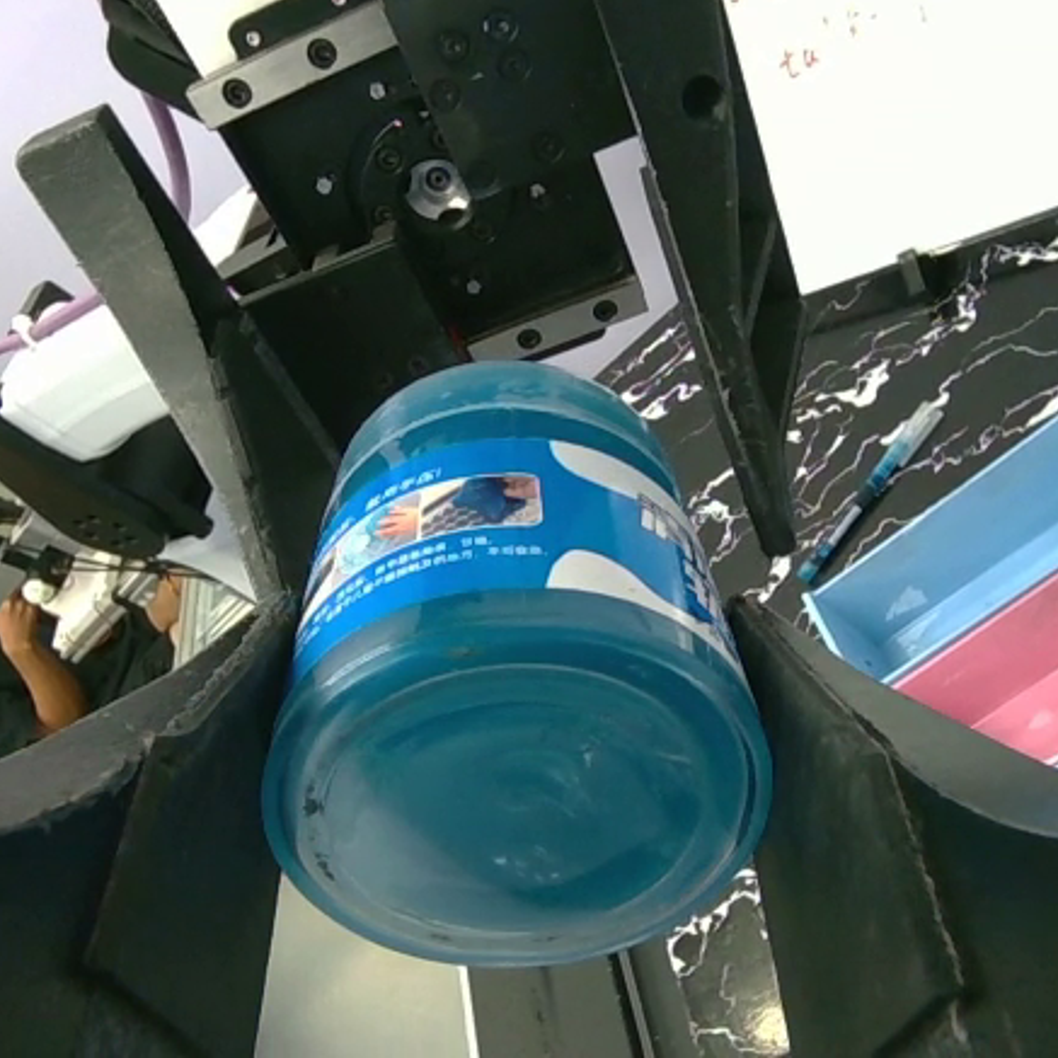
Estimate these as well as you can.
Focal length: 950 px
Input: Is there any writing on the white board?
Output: Yes, there is some red writing on it.
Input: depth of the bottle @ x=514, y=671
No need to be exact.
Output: Approximately 4 inches.
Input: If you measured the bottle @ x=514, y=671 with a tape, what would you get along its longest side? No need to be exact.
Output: Approximately 3 inches.
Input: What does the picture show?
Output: A black gripper is around a teal container with a blue and white label, with a marbled black surface, a pen and colored trays nearby.
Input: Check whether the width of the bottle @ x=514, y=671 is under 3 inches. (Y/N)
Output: Y.
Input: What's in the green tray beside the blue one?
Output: The tray beside the blue one is pink, not green.
